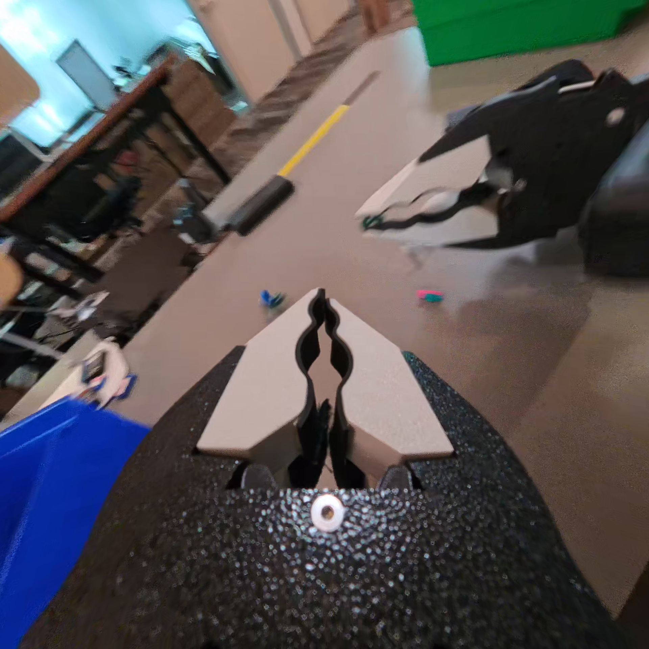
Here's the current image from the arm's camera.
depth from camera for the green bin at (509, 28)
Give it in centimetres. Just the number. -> 37.1
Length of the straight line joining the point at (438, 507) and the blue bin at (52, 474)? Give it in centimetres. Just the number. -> 31.1
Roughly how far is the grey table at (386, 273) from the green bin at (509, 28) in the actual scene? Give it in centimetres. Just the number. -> 40.1
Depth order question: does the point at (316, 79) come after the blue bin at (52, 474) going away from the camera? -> Yes
